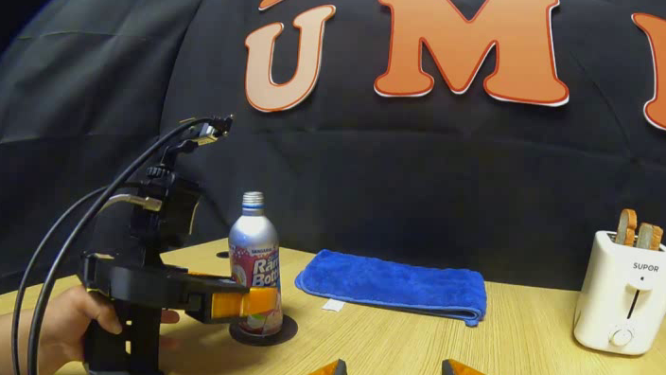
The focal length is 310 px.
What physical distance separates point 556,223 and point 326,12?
2.398ft

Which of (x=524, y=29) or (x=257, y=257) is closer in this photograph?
(x=257, y=257)

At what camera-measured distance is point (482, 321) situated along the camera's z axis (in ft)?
1.22

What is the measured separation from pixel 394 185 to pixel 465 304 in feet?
1.01

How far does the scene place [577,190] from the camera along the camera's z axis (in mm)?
408

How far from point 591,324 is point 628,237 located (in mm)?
156

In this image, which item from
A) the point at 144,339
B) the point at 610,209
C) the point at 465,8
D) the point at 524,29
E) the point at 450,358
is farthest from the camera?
the point at 465,8

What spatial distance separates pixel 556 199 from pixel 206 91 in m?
1.00

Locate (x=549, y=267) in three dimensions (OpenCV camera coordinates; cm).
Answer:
(41.4, 16.4, 45.4)

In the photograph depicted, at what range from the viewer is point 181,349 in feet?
0.99

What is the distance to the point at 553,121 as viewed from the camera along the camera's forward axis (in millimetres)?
418

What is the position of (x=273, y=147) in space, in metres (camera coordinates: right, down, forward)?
(-0.153, -0.119, 0.761)

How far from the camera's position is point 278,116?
73.8cm

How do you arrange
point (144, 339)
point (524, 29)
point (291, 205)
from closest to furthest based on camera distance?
point (144, 339), point (524, 29), point (291, 205)

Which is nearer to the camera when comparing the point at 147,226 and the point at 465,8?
the point at 147,226

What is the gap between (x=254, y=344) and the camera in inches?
12.77

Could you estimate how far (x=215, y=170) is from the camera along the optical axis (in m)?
0.92

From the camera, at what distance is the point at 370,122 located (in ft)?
2.02

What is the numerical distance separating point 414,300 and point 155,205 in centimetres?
40.2

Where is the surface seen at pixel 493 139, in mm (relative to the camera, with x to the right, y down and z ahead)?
(284, -109, 489)

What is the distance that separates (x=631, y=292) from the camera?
200 millimetres

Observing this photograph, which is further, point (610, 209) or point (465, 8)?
point (465, 8)

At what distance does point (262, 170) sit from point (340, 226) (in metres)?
0.28
